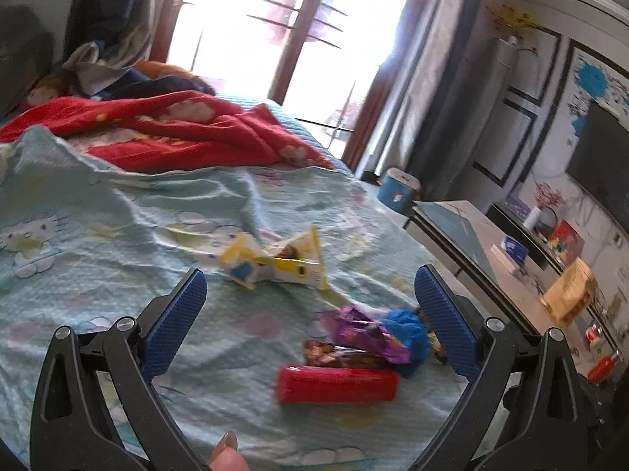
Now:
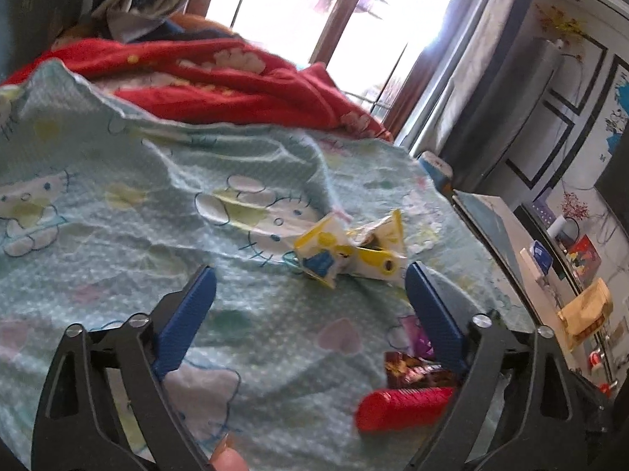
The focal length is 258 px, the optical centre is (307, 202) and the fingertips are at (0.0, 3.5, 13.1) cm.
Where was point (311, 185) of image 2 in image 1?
[244, 213]
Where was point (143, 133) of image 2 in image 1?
[113, 183]
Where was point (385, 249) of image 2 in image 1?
[300, 258]
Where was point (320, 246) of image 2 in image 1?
[241, 258]
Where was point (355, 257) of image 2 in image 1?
[271, 265]
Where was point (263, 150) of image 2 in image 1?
[205, 189]
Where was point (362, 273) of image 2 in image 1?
[280, 278]
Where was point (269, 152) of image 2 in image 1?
[210, 190]
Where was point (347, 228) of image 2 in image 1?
[269, 244]
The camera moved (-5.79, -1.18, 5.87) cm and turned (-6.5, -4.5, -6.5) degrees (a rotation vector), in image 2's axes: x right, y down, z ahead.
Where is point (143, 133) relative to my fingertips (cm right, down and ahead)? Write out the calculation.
Same point in image 1: (113, 183)
Lens distortion: too large to triangulate
Depth: about 21.0 cm
Right of the camera: about -16.2 cm
Down from the camera: about -6.8 cm
Offset = (right, down, depth) - fingertips = (-16.2, -6.8, 21.0) - (0.0, 3.5, 13.1) = (-16.2, -10.3, 7.9) cm
Between the fingers? no
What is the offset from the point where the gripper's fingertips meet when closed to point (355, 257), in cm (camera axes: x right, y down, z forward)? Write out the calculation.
Same point in image 1: (271, 265)
Lens distortion: small
Without the rotation = (271, 265) rotated by (6.5, 4.5, 6.5) degrees = (287, 231)
Shift in x = 287 - 355 = -68 px
Pixels from centre = 287 - 307 = -20 px
Depth = (focal length * move right - pixels from centre * move ahead) / shift = (258 * (-5.79) - (-20) * 5.87) / (-68) = (-1493.82 - (-117.4)) / (-68) = -1376.42 / (-68) = 20.2 cm
Right of the camera = (x - centre x) * depth / focal length = (355 - 307) * 20.2 / 258 = 3.8 cm
Down from the camera = (y - centre y) * depth / focal length = (257 - 202) * 20.2 / 258 = 4.3 cm
Offset = (right, down, depth) - fingertips = (3.8, 4.3, 20.2) - (0.0, 3.5, 13.1) = (3.8, 0.8, 7.1) cm
Between the fingers? no
